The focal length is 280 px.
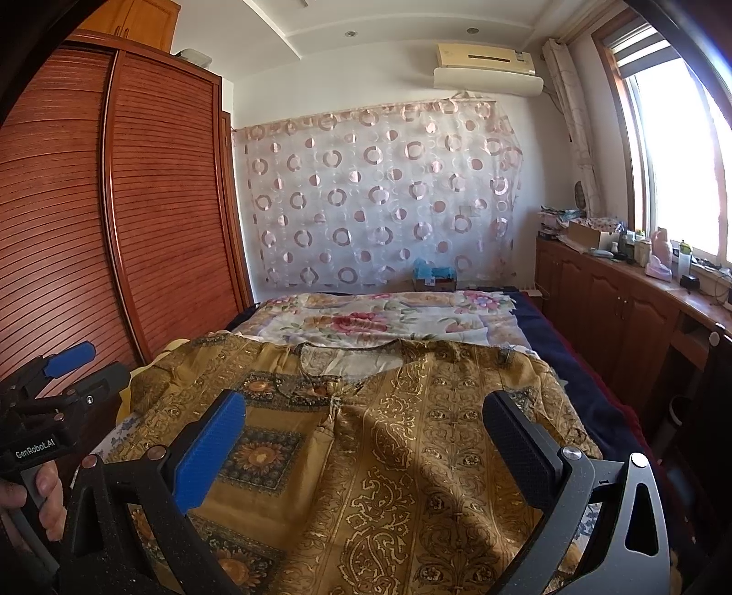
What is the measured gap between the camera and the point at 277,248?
88.27 inches

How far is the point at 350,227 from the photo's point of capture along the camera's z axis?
2.085m

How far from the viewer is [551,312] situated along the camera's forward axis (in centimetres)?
171.3

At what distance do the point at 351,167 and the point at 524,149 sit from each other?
4.359 feet

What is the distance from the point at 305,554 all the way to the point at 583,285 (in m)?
1.741

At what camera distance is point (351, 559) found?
0.178 m

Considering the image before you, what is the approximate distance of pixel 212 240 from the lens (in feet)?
4.081

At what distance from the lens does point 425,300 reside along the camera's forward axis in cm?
139.6

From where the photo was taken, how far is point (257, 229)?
2207 millimetres

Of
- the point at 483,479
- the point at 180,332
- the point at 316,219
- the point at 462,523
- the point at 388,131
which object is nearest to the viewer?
the point at 462,523

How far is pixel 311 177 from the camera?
198.8 centimetres

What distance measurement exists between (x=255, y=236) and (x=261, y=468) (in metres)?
2.271

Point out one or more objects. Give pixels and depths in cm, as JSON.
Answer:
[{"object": "bed", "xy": [572, 362], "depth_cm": 74.1}]

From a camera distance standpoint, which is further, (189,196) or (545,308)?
(545,308)

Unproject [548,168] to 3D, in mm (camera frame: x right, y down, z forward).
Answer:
(1408, -1114, 1611)

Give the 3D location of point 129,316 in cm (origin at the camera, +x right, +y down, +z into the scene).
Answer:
(-83.2, 0.0, 77.7)

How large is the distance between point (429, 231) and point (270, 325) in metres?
1.340

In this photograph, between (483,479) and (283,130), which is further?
(283,130)
